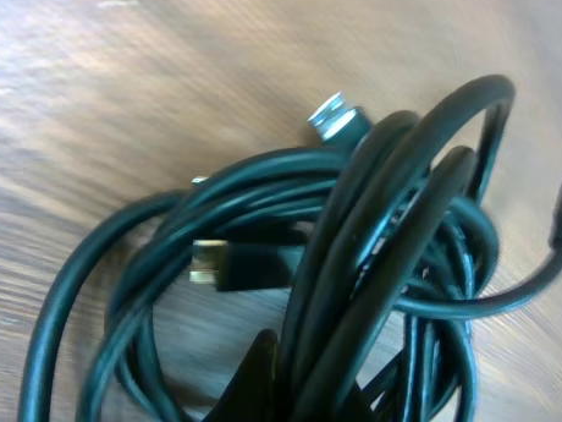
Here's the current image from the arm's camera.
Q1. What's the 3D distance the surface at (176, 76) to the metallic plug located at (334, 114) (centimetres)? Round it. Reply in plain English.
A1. The segment joining the surface at (176, 76) and the metallic plug located at (334, 114) has a length of 5 cm.

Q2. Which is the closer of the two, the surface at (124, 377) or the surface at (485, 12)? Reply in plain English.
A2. Out of the surface at (124, 377) and the surface at (485, 12), closest to the camera is the surface at (124, 377).

